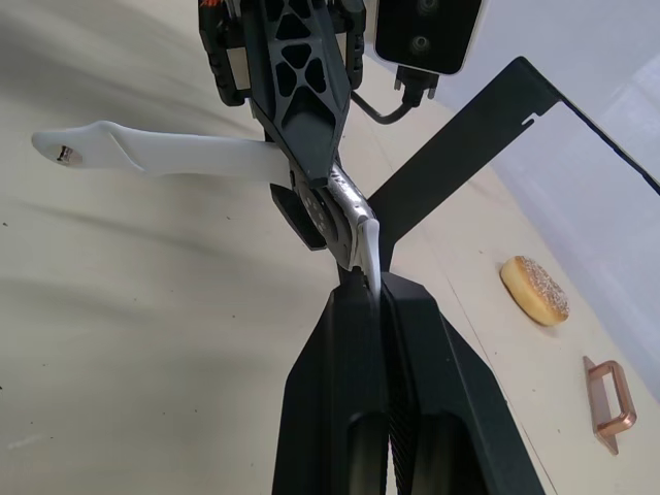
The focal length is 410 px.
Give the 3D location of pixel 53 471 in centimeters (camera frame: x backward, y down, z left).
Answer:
(-12.7, 7.2, 8.7)

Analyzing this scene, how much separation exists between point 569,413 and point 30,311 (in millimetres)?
429

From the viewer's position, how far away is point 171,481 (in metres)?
0.144

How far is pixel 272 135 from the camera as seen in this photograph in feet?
0.374

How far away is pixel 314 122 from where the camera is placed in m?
0.111

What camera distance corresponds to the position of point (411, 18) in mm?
154

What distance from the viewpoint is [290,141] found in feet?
0.353

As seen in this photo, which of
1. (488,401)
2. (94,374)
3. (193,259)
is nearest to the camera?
(488,401)

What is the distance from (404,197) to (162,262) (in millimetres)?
172

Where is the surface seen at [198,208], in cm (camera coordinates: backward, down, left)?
(-23.8, -2.2, 7.6)

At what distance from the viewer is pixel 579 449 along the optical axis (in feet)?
1.125

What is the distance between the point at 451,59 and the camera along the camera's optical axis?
0.541 ft

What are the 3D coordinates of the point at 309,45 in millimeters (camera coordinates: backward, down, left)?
(-113, -57, 5)

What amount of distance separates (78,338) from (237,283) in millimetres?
83

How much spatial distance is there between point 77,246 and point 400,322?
16.4cm

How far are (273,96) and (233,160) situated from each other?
0.069 ft

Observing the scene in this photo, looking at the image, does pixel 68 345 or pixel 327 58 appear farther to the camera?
pixel 68 345

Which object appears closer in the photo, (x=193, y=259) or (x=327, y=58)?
(x=327, y=58)

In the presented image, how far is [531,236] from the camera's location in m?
0.658

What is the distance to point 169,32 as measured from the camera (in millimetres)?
349

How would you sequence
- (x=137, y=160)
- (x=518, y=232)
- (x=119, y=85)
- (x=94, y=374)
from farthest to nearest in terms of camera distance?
(x=518, y=232), (x=119, y=85), (x=94, y=374), (x=137, y=160)

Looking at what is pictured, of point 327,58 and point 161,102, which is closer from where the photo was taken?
point 327,58

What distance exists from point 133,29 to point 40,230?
0.728 ft
